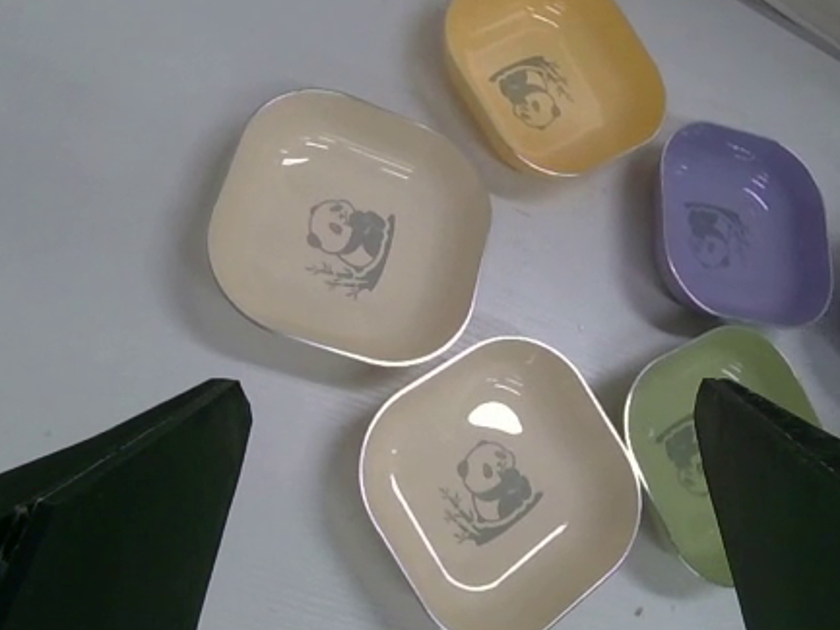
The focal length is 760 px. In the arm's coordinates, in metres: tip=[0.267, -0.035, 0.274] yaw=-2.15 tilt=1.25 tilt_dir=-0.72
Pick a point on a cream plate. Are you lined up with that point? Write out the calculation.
Cream plate: pixel (352, 214)
Spot straight below the gripper: (280, 501)
Gap right in the image ≈ 0.026 m
Gap up in the image ≈ 0.160 m
Image right, in the arm's axes = (cos(yaw), sin(yaw)) = (cos(-2.15), sin(-2.15)) = (-0.547, -0.837)
Image up, in the arm's axes = (-sin(yaw), cos(yaw)) = (0.837, -0.547)
Move = gap right × image right + gap up × image up = 0.026 × (-0.547, -0.837) + 0.160 × (0.837, -0.547) = (0.120, -0.109) m
Target = tip + move = (0.267, -0.035) + (0.120, -0.109) = (0.387, -0.144) m
Length of the move = √(0.120² + (-0.109)²) = 0.162 m
Lined up (within 0.02 m)? 0.162 ≥ 0.02, so no
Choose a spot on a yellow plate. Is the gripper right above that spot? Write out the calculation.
Yellow plate: pixel (559, 82)
Spot straight below the gripper: (280, 501)
Gap right in the image ≈ 0.161 m
Gap up in the image ≈ 0.284 m
Image right, in the arm's axes = (cos(yaw), sin(yaw)) = (cos(-2.15), sin(-2.15)) = (-0.547, -0.837)
Image up, in the arm's axes = (-sin(yaw), cos(yaw)) = (0.837, -0.547)
Move = gap right × image right + gap up × image up = 0.161 × (-0.547, -0.837) + 0.284 × (0.837, -0.547) = (0.150, -0.290) m
Target = tip + move = (0.267, -0.035) + (0.150, -0.290) = (0.417, -0.325) m
Length of the move = √(0.150² + (-0.290)²) = 0.326 m
Lined up (within 0.02 m)? 0.326 ≥ 0.02, so no
